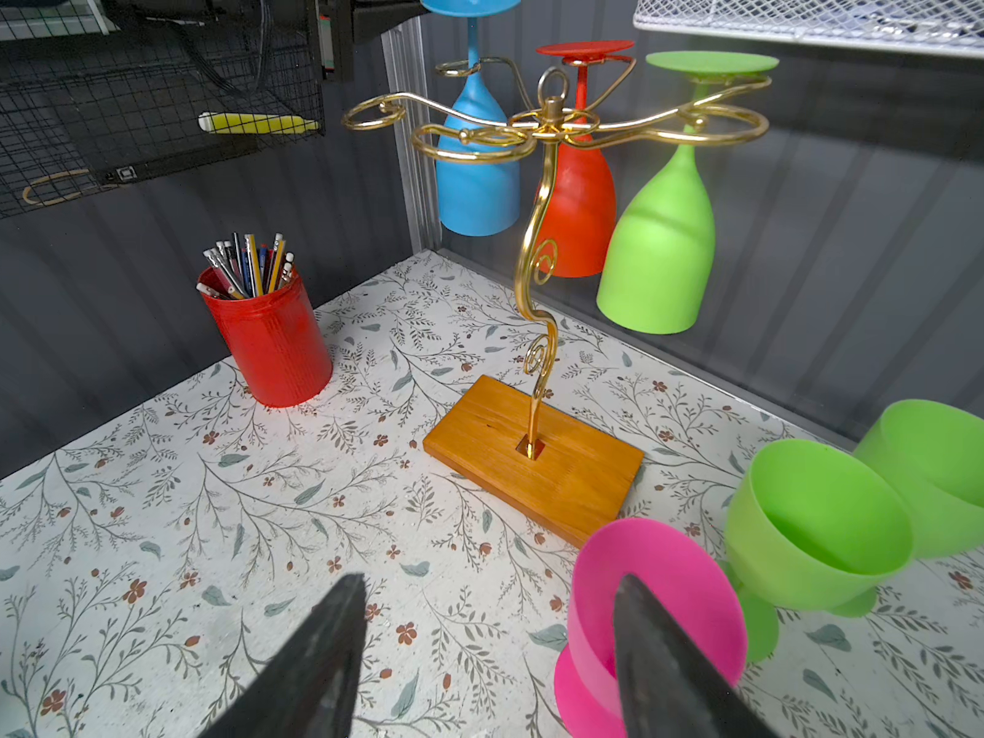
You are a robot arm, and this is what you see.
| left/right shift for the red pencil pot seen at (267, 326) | 24 centimeters to the left |
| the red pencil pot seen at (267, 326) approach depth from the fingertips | 36 centimeters |
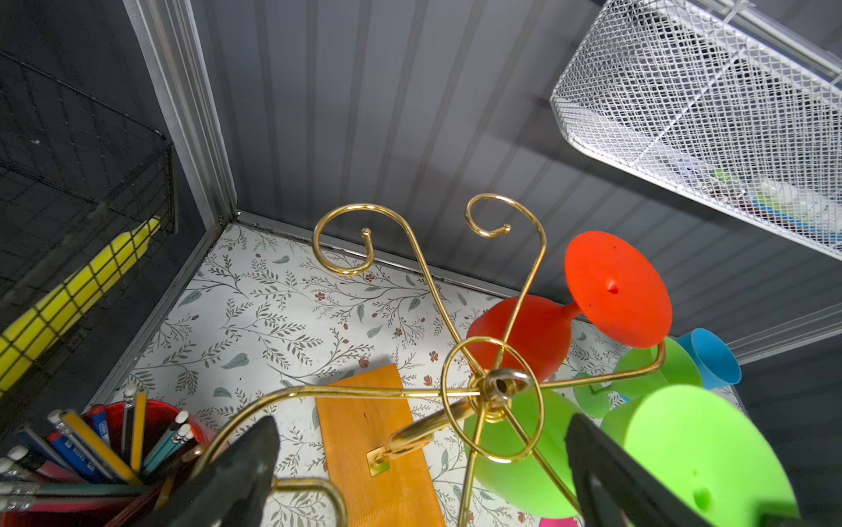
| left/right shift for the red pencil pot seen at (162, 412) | 21 centimeters to the left |
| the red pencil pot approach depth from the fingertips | 11 centimeters |
